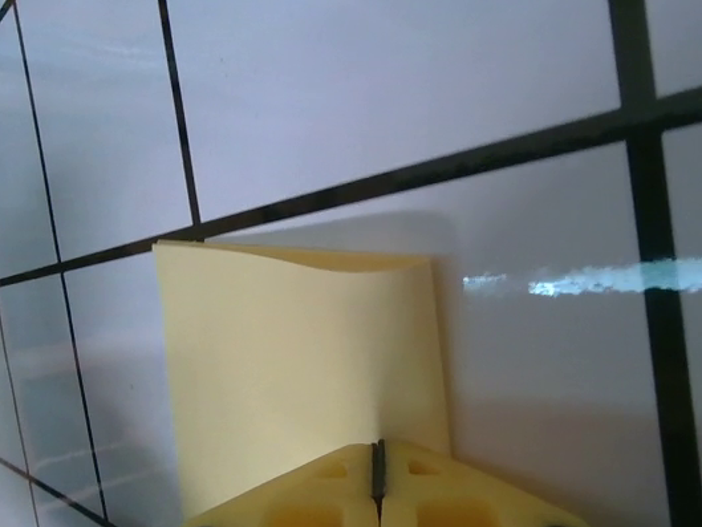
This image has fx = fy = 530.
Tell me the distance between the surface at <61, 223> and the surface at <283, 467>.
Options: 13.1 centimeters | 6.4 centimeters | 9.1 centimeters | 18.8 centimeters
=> 13.1 centimeters
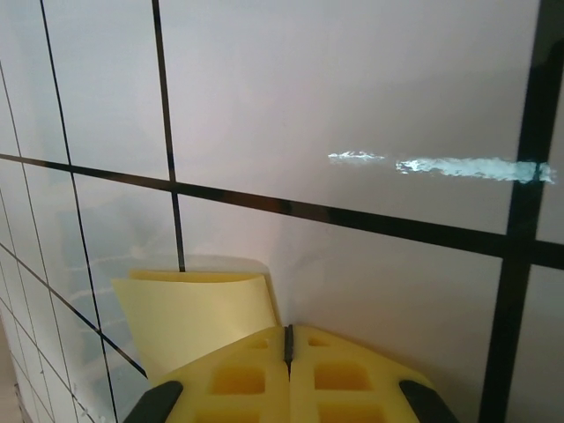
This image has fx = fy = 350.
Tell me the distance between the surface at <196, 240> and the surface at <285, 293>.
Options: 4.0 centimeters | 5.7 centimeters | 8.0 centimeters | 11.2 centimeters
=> 4.0 centimeters
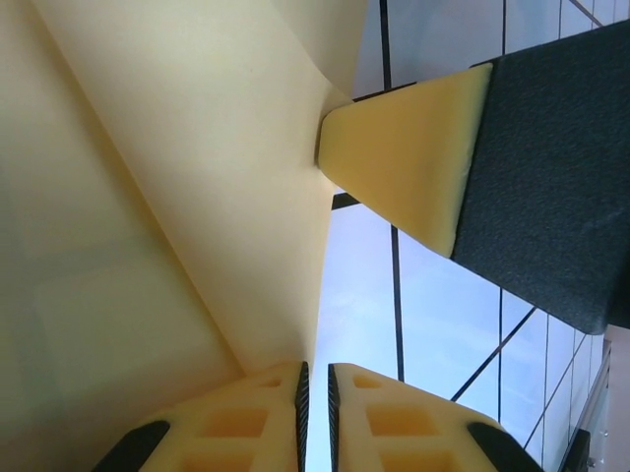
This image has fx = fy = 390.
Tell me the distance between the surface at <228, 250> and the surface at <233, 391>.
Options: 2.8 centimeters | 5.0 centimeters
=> 2.8 centimeters
